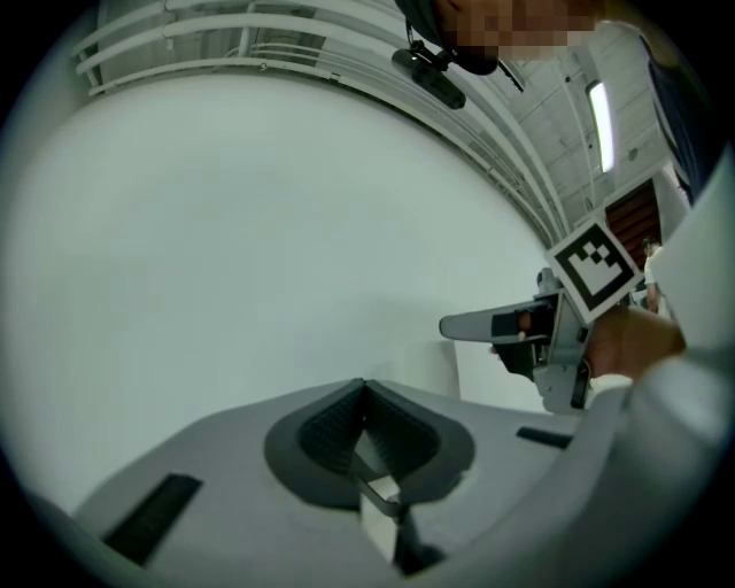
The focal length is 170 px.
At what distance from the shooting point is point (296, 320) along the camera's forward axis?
20.1cm

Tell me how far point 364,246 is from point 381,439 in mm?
254

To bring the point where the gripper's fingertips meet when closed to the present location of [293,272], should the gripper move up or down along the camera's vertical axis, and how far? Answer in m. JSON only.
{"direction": "up", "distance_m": 0.082}

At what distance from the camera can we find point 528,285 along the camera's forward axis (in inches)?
24.34

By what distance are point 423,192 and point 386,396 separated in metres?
0.50

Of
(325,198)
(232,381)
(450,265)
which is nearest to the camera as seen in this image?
(232,381)

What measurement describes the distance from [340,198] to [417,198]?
22.0cm

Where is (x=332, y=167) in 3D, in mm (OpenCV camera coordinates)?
(-75, -261, 305)

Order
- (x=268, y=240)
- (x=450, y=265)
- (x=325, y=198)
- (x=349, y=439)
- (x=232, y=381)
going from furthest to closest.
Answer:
(x=450, y=265) > (x=325, y=198) > (x=268, y=240) > (x=232, y=381) > (x=349, y=439)

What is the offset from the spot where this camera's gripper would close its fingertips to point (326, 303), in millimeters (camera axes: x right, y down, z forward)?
(-64, -41, 114)

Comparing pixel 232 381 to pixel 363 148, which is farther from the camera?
pixel 363 148

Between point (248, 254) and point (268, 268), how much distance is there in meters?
0.03

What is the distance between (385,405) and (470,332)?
0.372ft

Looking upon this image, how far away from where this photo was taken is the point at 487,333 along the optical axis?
13.9 centimetres

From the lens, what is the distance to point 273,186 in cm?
23.5

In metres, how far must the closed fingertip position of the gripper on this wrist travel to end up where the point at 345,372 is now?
0.12

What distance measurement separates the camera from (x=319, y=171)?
286 millimetres

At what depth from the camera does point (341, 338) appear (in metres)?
0.22

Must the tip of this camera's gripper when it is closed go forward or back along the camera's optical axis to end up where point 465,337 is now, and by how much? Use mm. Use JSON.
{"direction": "forward", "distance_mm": 43}

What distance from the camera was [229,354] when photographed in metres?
0.16

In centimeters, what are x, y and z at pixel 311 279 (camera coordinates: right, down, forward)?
(-7.7, -2.0, 22.4)

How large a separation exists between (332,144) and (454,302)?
18.19 inches

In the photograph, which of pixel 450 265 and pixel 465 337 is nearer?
pixel 465 337

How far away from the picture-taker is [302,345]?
19.6 centimetres

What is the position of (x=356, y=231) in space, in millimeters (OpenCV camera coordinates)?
(-21, -106, 280)

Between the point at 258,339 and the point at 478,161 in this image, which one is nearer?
the point at 258,339

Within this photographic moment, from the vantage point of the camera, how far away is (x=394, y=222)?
0.33 metres
